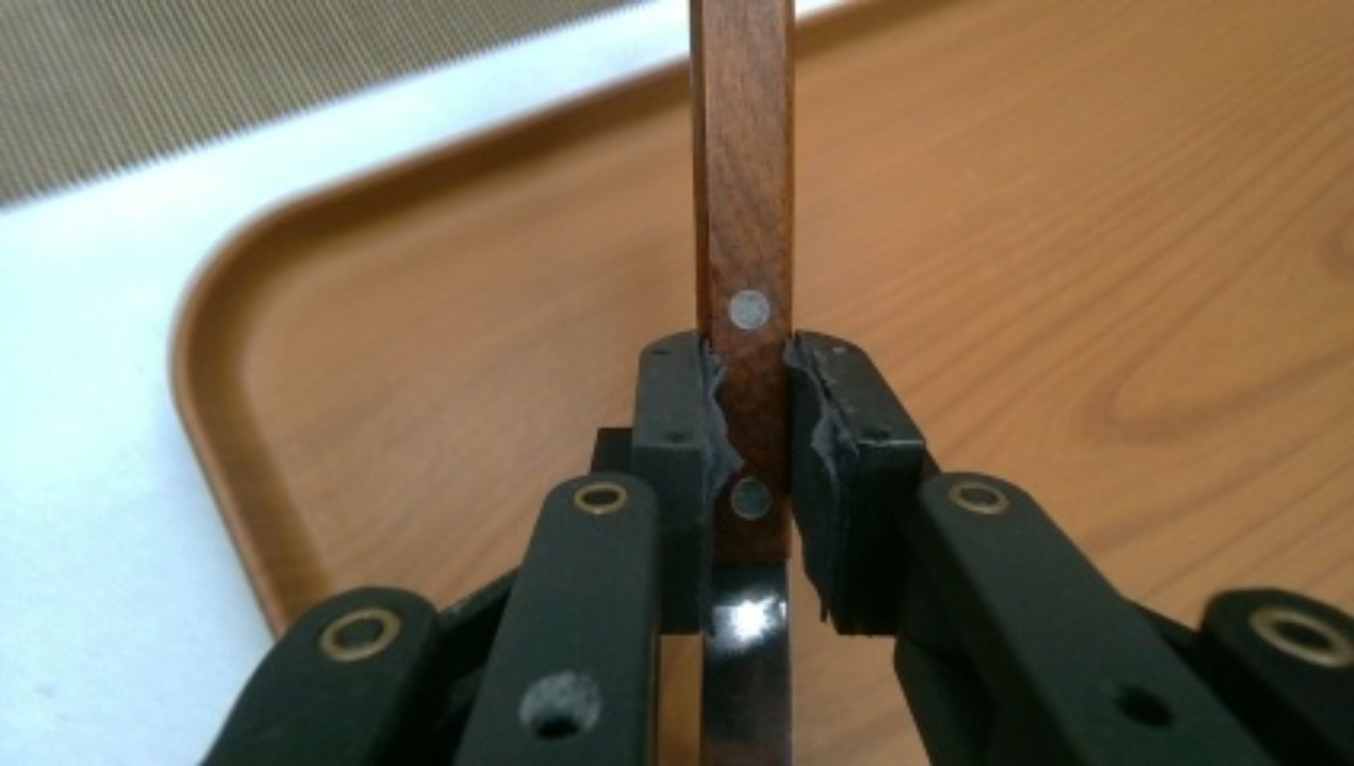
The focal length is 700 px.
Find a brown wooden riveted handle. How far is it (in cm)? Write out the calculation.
Pixel: (726, 266)
Endpoints: (697, 280), (790, 280)
Span in pixels = 790 − 697 = 93 px
True span ≈ 1.3 cm
Distance from the camera = focal length × true span / span in pixels = 700 × 1.3 / 93 = 9.8 cm
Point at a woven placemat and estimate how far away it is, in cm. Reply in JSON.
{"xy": [138, 78], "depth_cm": 15.7}
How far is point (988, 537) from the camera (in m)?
0.07
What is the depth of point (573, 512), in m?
0.07
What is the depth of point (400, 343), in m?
0.14
